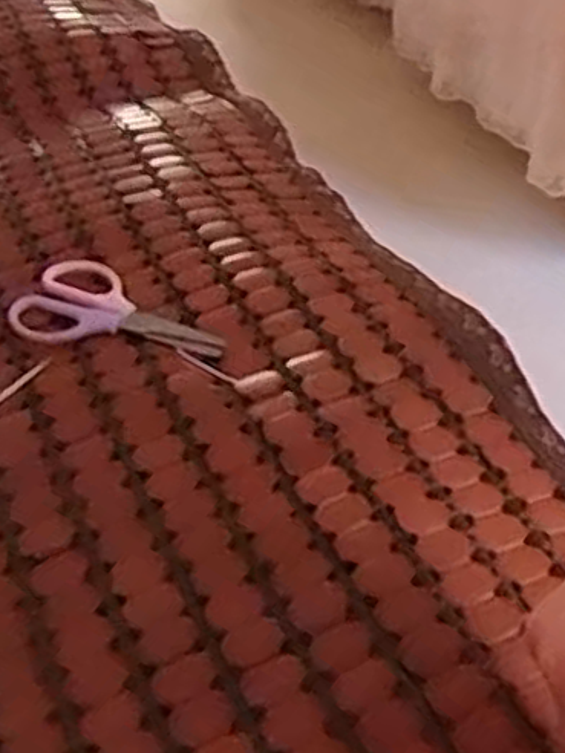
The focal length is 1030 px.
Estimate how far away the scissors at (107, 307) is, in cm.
54.2
